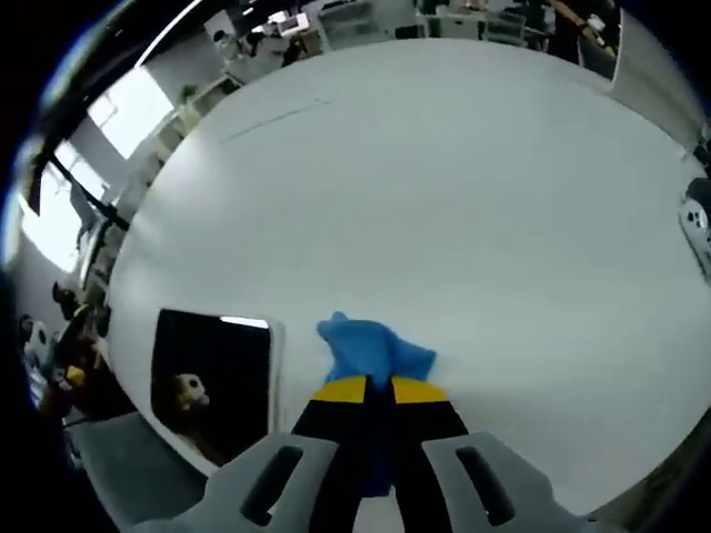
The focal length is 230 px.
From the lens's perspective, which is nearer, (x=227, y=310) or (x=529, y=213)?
(x=529, y=213)

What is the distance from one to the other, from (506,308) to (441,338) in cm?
5.4

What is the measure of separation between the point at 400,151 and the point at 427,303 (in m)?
0.17

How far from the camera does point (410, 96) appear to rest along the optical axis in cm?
30.0

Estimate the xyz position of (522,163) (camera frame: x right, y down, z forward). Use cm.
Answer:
(17.1, -12.0, 19.8)

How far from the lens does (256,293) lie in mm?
204

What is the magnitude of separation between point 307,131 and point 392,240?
0.25m

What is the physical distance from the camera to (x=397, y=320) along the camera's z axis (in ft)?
0.54

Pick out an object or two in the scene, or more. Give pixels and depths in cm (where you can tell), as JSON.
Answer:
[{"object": "blue cloth", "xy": [372, 353], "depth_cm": 10.9}, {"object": "mirror", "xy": [217, 382]}]

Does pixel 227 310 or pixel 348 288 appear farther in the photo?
pixel 227 310

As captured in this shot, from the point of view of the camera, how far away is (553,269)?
14.9 centimetres

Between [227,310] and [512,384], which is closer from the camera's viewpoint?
[512,384]

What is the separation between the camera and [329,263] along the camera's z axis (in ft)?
0.65

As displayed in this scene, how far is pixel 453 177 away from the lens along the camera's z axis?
0.21m

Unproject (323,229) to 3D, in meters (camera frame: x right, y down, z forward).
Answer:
(-0.042, -0.040, 0.215)

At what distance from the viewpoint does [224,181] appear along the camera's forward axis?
0.32 meters

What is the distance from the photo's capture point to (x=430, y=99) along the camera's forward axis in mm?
285

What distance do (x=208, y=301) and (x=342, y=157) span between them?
0.23m
